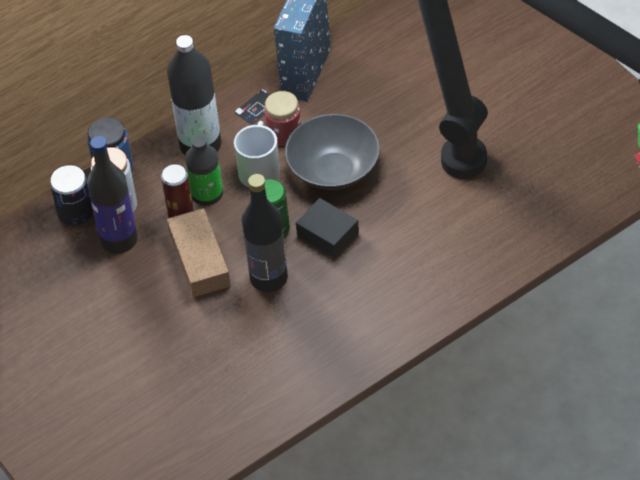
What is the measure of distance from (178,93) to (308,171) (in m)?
0.319

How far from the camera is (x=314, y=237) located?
438.8 cm

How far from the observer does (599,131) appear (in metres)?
4.554

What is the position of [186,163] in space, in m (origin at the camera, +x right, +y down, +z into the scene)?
(-0.266, -0.153, 4.416)

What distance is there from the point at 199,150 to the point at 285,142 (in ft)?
0.806

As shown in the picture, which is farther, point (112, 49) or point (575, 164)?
point (112, 49)

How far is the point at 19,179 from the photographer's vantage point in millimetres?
5010

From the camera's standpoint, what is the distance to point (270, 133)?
448.3cm

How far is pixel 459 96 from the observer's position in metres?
4.339

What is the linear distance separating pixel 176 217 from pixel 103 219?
6.12 inches

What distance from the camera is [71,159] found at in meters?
5.079

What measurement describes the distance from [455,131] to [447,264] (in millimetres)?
266

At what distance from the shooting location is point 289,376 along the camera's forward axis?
4.225 metres

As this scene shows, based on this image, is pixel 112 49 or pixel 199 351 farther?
pixel 112 49

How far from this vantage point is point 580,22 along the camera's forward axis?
4.010 metres

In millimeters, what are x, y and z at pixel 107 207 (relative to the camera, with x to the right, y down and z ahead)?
(-414, -63, 4314)

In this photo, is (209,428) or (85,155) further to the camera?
(85,155)
